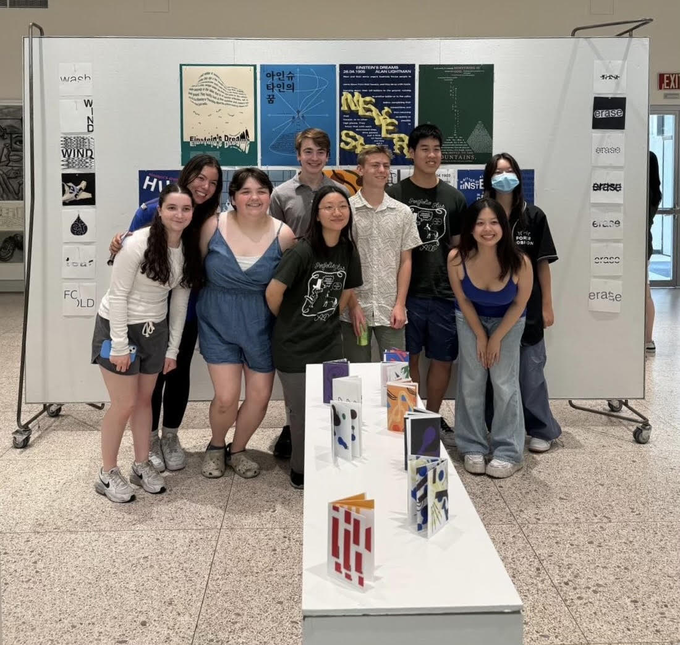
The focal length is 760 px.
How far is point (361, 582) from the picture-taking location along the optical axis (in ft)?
4.77

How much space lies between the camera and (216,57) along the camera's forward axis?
423cm

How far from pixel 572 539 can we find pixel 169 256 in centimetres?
202

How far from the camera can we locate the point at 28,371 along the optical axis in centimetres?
446

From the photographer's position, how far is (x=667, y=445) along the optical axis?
416 centimetres

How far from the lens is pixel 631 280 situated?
175 inches

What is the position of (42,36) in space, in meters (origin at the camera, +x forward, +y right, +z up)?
(4.30, -1.68, 1.61)

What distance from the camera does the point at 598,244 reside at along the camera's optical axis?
442cm

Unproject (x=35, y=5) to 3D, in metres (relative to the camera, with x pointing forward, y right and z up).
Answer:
(9.38, -3.74, 3.90)

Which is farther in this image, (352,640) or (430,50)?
(430,50)

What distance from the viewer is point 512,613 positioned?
139cm

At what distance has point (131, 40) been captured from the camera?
13.9ft

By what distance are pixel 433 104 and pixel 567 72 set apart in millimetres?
774

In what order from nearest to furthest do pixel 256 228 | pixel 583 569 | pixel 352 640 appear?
1. pixel 352 640
2. pixel 583 569
3. pixel 256 228

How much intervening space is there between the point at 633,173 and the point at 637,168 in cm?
4

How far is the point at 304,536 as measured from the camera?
65.7 inches

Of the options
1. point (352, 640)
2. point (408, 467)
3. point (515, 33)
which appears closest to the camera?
point (352, 640)

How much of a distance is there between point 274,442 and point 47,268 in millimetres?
1637

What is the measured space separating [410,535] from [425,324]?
97.5 inches

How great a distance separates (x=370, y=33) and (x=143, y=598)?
8124 mm

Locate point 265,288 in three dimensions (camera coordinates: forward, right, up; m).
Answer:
(3.52, -0.34, 0.16)

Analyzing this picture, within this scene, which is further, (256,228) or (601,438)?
(601,438)

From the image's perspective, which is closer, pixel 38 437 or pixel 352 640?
pixel 352 640
